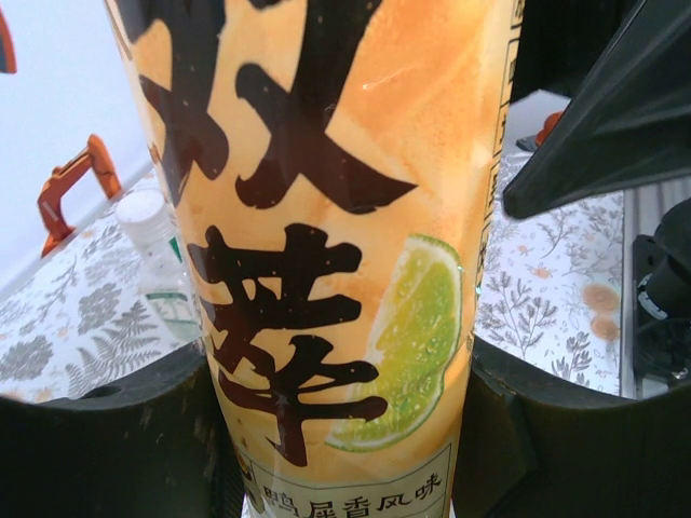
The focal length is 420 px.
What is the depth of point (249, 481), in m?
0.093
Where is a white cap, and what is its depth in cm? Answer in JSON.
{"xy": [143, 215], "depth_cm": 31.7}
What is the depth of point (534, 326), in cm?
45.9
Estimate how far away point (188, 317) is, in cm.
39.3
